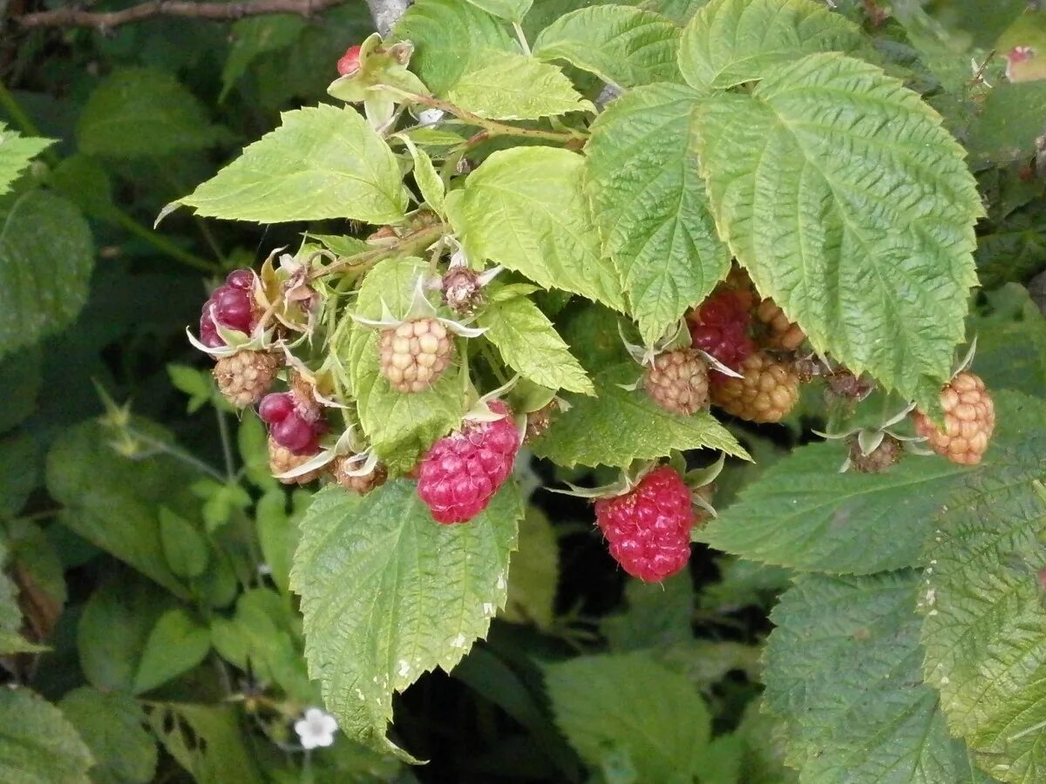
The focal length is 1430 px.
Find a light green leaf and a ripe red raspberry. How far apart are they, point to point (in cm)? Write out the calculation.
Light green leaf: at (847, 214), depth: about 23.2 cm
Ripe red raspberry: at (469, 467), depth: about 23.6 cm
Offset across the image: about 7.4 cm
Depth offset = 23.6 - 23.2 = 0.4 cm
Distance = sqrt(offset across the image^2 + depth offset^2) = sqrt(7.4^2 + 0.4^2) = 7.4 cm
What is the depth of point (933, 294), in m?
0.227
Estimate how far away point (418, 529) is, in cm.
27.5
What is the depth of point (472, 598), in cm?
26.7
